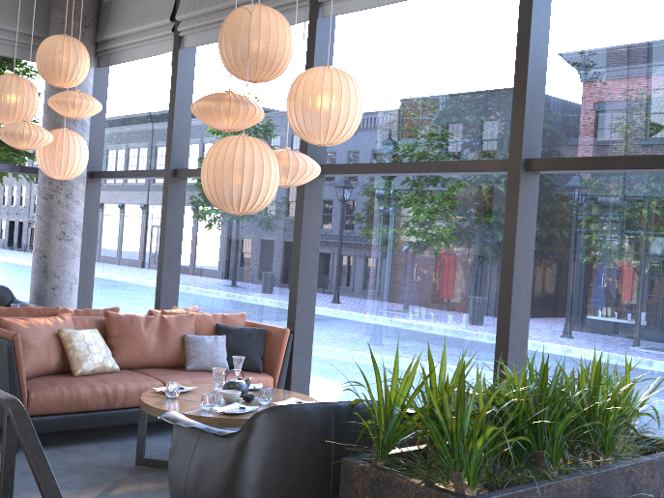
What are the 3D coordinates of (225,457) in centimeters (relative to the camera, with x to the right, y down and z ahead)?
(-45, 88, 365)

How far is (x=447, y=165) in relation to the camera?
571 cm

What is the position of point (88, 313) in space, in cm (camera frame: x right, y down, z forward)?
(-188, 50, 669)

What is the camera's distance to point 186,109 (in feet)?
27.5

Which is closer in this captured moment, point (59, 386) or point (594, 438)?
point (594, 438)

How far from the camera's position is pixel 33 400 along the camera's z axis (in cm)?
540

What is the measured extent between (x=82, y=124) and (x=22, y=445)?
717 cm

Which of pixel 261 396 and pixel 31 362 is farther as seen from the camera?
pixel 31 362

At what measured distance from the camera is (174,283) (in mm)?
8410

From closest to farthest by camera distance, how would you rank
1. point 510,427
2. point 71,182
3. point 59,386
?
point 510,427, point 59,386, point 71,182

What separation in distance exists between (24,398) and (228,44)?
251cm

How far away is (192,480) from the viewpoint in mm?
3772

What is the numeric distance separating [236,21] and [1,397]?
2.99 meters

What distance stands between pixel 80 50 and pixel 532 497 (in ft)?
19.9

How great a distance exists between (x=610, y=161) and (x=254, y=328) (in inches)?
125

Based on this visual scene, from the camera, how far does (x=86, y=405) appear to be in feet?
18.4

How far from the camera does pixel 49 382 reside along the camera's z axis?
18.6 feet

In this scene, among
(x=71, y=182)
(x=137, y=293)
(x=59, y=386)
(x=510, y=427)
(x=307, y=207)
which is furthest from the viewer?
(x=137, y=293)

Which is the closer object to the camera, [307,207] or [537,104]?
[537,104]

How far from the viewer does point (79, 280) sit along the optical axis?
970 cm

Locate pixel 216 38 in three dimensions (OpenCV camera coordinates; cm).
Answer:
(-105, -193, 785)

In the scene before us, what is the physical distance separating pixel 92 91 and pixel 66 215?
1.41 m

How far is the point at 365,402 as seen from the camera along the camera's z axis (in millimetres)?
3866
